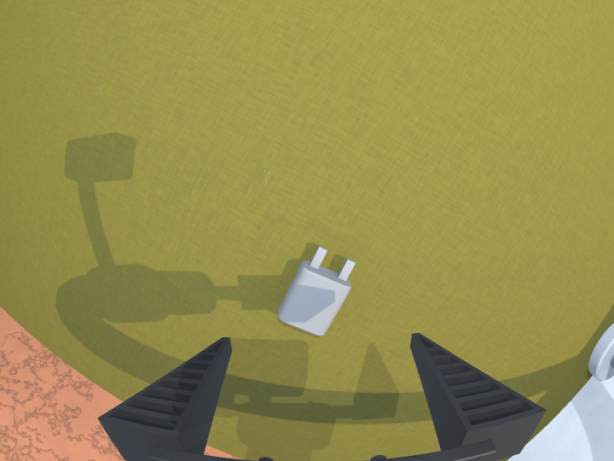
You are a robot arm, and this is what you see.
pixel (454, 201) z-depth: 216 mm
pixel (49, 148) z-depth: 212 mm
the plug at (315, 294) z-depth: 218 mm
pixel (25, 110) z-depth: 202 mm
